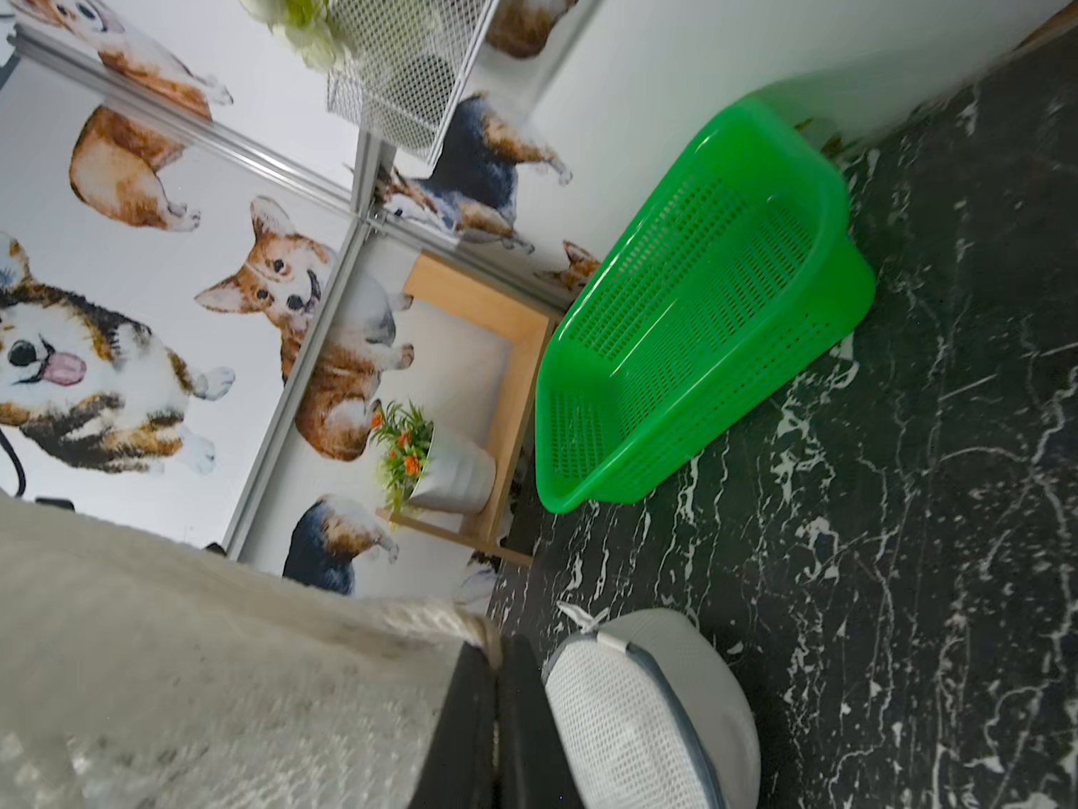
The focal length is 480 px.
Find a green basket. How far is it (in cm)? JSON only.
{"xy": [732, 284], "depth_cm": 50.5}
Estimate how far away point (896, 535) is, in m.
0.294
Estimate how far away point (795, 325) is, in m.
0.348
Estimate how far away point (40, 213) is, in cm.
70.2
